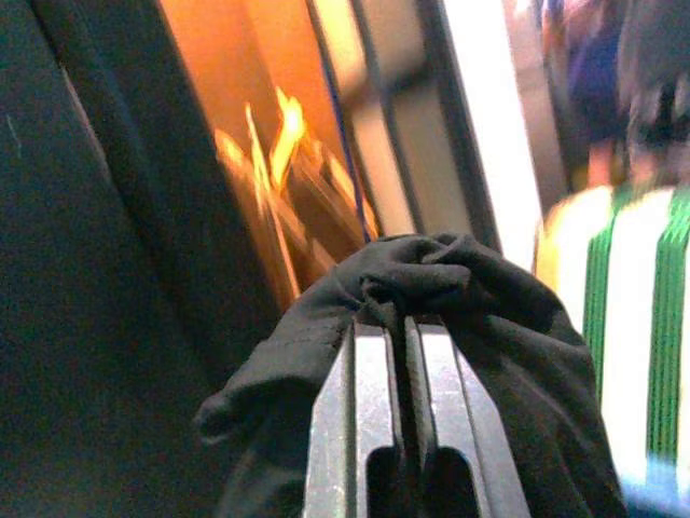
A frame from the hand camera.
Please tell me the depth of point column 527, row 396 as seen from the camera. Use centimeters.
Answer: 9
point column 505, row 93 further than 200 centimetres from cam
(yes/no)
Answer: no
Give me the direct distance from point column 505, row 93 to point column 443, row 444. Use centimeters.
Answer: 125
I'd like the distance from the camera to point column 474, row 476. Use centimeters.
Answer: 6
